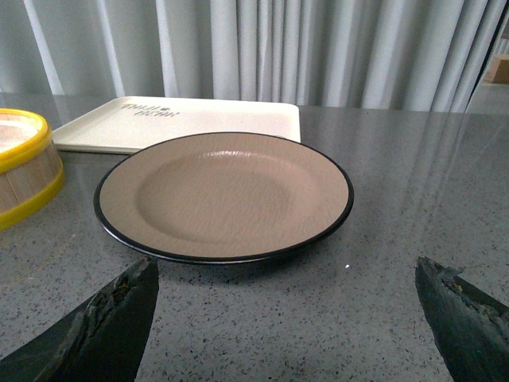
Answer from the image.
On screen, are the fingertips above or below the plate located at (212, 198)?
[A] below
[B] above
[A] below
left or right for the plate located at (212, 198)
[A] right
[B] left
[B] left
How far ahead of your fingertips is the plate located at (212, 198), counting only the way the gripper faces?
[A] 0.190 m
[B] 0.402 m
[A] 0.190 m
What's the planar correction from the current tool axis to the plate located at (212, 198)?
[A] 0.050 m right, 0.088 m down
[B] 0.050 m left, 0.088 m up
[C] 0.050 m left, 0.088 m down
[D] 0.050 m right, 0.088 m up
[C] 0.050 m left, 0.088 m down
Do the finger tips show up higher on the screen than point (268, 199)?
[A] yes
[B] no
[B] no
